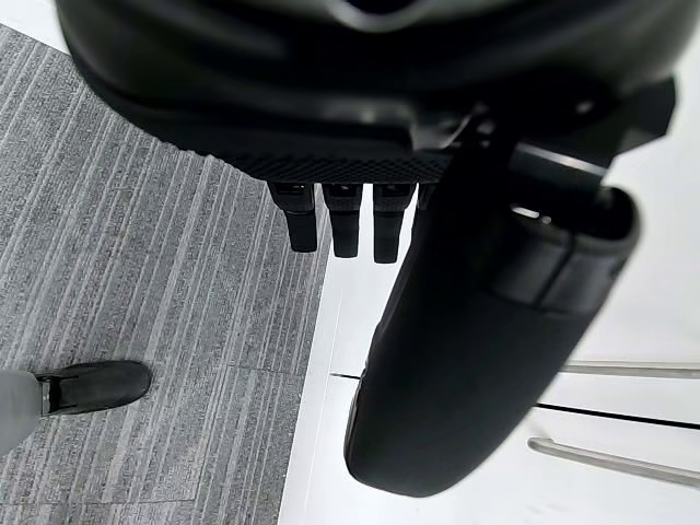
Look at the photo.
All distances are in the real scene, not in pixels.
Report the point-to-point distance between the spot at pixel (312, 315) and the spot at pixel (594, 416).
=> 54.0 cm.
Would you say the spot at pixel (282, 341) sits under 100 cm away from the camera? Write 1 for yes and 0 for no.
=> 1
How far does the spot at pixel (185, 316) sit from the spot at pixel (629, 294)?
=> 61.2 cm.
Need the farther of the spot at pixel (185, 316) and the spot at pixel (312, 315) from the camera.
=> The spot at pixel (312, 315).
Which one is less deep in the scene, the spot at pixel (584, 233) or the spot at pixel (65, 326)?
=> The spot at pixel (584, 233).
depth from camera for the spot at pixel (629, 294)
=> 24.6 cm.
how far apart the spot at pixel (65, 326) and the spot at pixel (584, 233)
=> 65.9 cm.
